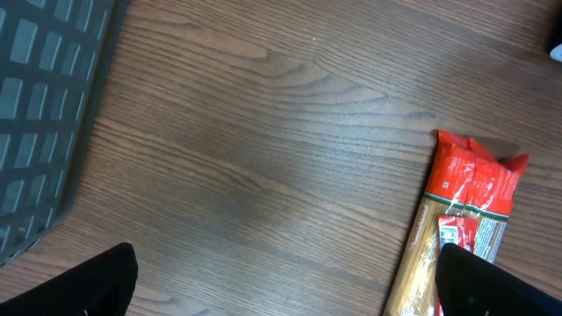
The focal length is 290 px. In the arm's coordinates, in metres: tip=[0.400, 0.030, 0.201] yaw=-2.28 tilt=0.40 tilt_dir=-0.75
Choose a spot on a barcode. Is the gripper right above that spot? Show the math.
Barcode: pixel (448, 231)
Going straight down, the gripper lands at: (278, 179)
Error right in the image ≈ 0.161 m
Error up in the image ≈ -0.044 m
Image right, in the arm's axes = (cos(yaw), sin(yaw)) = (cos(-2.28), sin(-2.28)) = (-0.651, -0.759)
Image up, in the arm's axes = (-sin(yaw), cos(yaw)) = (0.759, -0.651)
Move = error right · image right + error up · image up = 0.161 · (-0.651, -0.759) + (-0.044) · (0.759, -0.651) = (-0.138, -0.094) m
Goal = tip + move = (0.400, 0.030) + (-0.138, -0.094) = (0.262, -0.064) m
Distance to move = √((-0.138)² + (-0.094)²) = 0.167 m
Lined up (within 0.02 m)? 0.167 ≥ 0.02, so no
